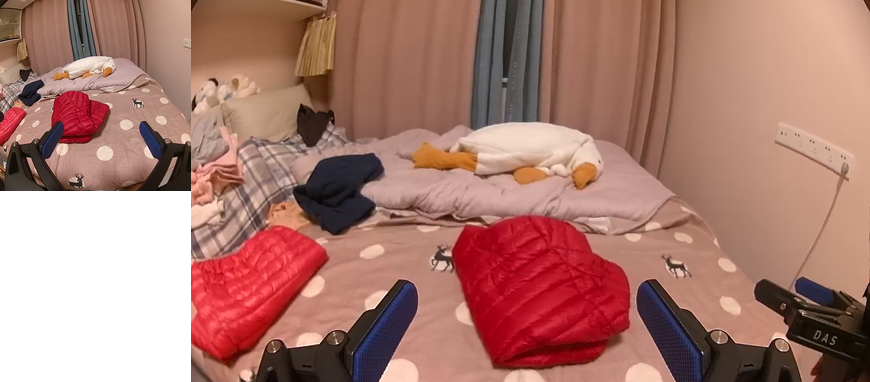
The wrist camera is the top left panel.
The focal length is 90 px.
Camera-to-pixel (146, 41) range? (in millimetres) 1174
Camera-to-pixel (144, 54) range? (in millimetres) 1330
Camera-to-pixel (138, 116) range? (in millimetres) 442
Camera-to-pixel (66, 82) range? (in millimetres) 846
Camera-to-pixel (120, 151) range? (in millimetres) 303
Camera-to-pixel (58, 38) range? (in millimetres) 1258
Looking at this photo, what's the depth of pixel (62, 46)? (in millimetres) 1341
